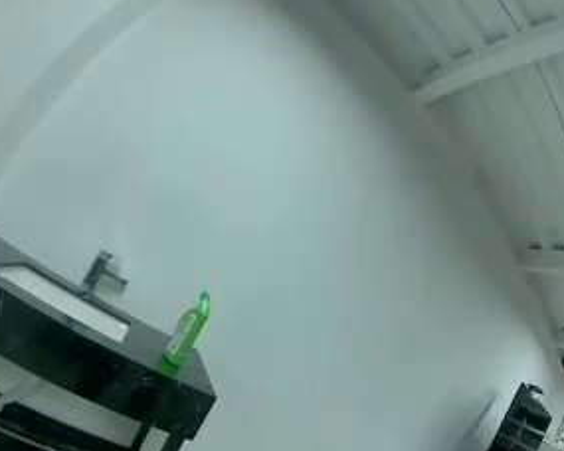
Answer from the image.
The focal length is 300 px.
Give me the depth of the point at 400,250. I need it in metres. Round it.
1.6
What's the straight distance from the point at 133,297 over to the point at 400,250? I need it in metres. Round it.
1.4
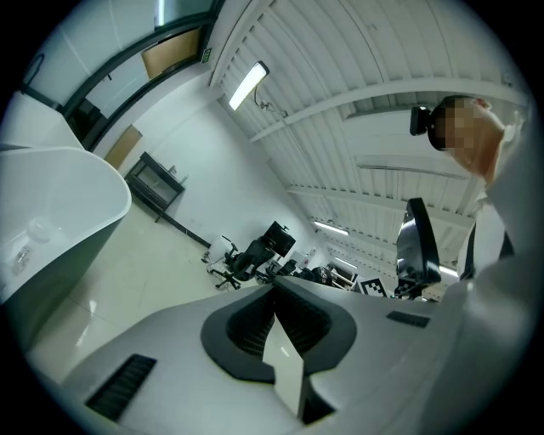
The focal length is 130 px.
Give me the depth of the point at 257,272. I need it in metres. Round it.
3.5
What's the straight distance from the point at 232,280 over to the point at 203,240? I need it in metres. Round it.
1.4
